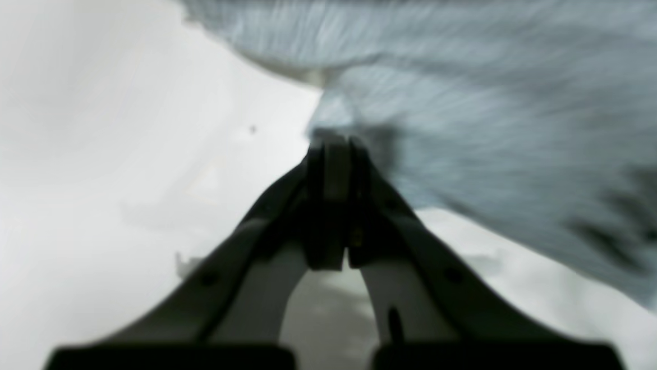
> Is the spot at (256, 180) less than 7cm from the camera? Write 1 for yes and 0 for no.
0
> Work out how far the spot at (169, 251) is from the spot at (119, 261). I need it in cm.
Roughly 3.0cm.
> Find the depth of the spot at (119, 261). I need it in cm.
It's roughly 17.1cm from the lens.
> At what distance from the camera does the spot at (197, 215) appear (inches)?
The depth is 6.5in.
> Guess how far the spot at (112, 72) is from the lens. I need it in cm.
About 15.3cm from the camera.
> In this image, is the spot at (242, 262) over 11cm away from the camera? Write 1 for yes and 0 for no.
0
